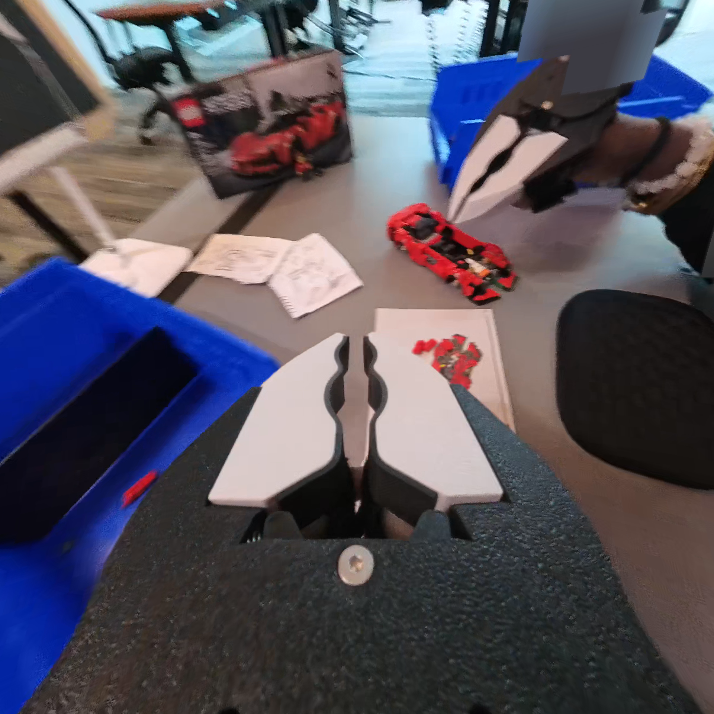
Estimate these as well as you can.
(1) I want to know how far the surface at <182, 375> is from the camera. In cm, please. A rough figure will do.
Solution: About 30 centimeters.
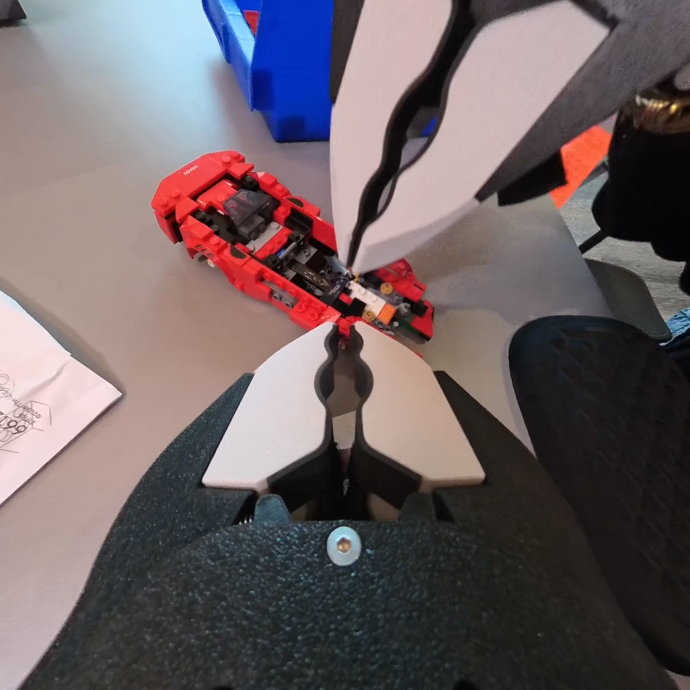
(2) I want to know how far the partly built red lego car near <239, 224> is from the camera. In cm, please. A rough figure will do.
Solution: About 15 centimeters.
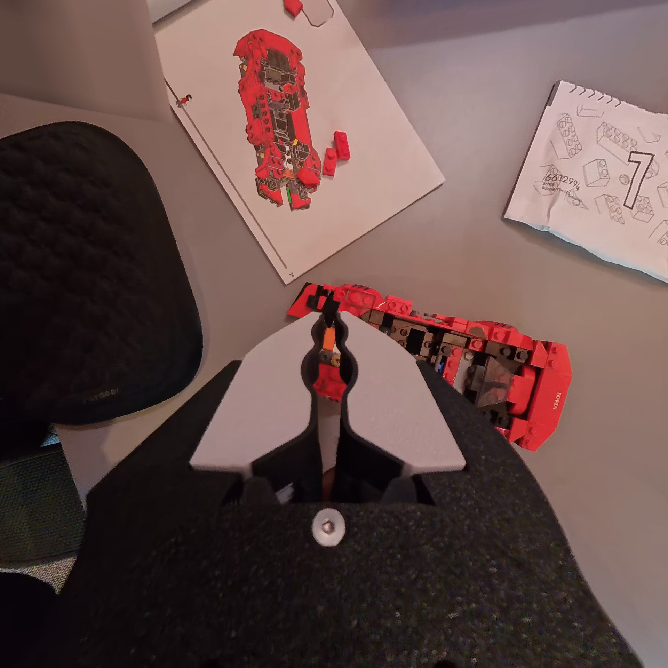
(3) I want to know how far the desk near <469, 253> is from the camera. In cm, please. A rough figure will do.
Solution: About 19 centimeters.
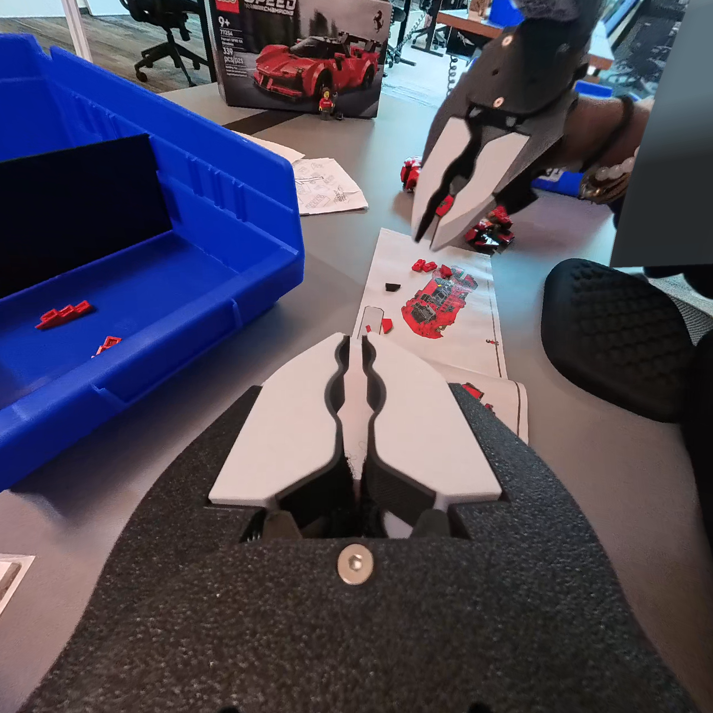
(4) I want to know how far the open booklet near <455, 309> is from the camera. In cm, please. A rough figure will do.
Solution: About 27 centimeters.
